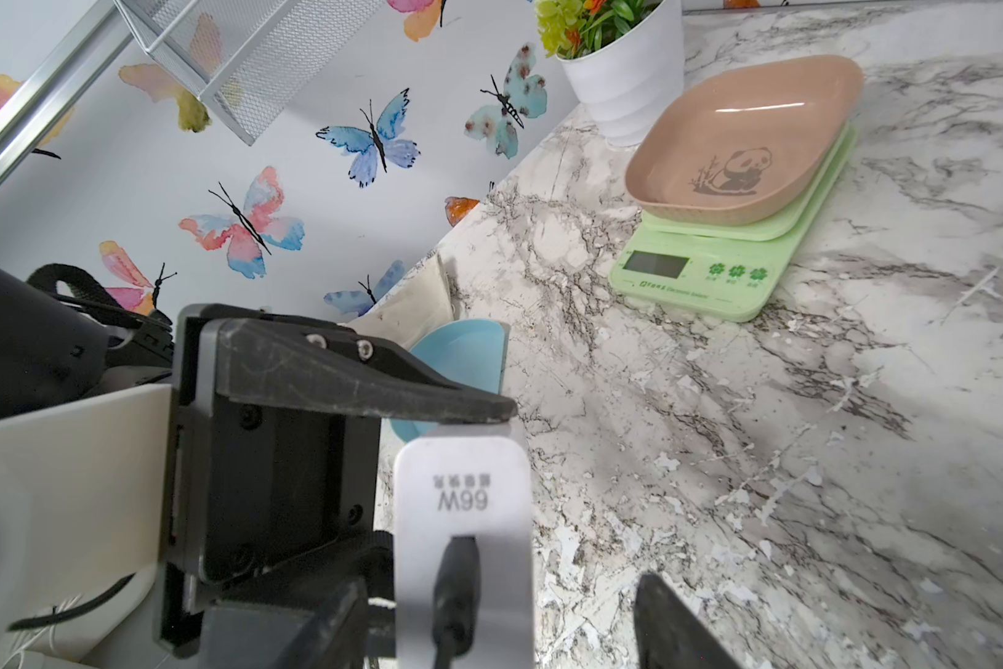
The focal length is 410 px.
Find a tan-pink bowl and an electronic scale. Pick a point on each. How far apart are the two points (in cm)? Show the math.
Tan-pink bowl: at (729, 155), depth ~ 34.8 cm
Electronic scale: at (701, 268), depth ~ 32.8 cm
Gap in the image plane ~ 9.9 cm
Depth gap = 34.8 - 32.8 = 2.0 cm
Straight-line distance = sqrt(gap in the image plane**2 + depth gap**2) = sqrt(9.9**2 + 2.0**2) = 10.1 cm
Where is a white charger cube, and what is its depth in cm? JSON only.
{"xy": [463, 470], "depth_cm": 8.3}
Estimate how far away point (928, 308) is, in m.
0.251
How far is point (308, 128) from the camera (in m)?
0.557
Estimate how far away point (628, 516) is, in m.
0.286
